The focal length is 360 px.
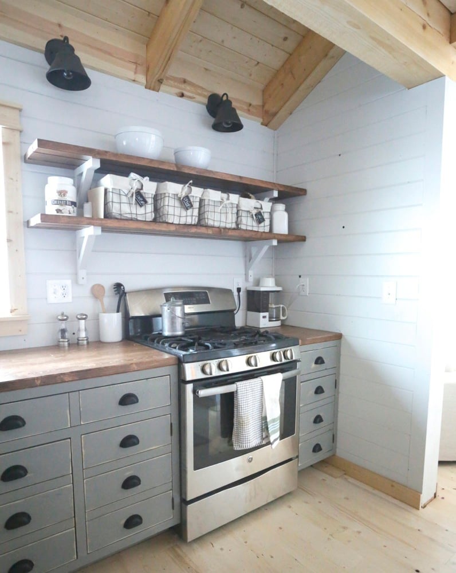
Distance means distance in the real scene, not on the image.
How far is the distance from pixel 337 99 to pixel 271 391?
75.8 inches

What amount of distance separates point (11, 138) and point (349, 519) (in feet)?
8.50

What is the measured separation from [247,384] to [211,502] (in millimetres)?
585

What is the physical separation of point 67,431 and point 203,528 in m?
0.84

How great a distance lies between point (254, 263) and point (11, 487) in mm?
1904

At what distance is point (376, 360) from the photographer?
2.20m

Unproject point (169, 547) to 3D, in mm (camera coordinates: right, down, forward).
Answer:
(-275, 1224, 1693)

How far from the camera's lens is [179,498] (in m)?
1.70

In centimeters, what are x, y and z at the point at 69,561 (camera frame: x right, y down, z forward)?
(-63, 109, 143)

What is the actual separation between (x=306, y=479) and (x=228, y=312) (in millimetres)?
1174

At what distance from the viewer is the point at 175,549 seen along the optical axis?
5.51 feet

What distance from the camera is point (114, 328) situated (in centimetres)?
200

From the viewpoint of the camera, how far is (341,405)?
239 centimetres

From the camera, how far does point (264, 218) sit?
7.80 ft

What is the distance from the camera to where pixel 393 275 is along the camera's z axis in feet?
6.94

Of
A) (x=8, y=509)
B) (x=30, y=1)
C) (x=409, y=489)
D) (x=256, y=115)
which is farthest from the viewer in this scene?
(x=256, y=115)

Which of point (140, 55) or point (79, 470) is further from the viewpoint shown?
point (140, 55)

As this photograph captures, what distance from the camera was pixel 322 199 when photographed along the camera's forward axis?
8.20ft

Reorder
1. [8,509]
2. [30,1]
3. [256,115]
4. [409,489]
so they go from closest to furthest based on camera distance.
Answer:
[8,509] → [30,1] → [409,489] → [256,115]

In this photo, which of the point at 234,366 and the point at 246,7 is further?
the point at 246,7

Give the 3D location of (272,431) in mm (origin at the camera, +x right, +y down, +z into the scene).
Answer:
(232, 748, 1859)

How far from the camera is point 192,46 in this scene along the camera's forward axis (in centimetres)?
217
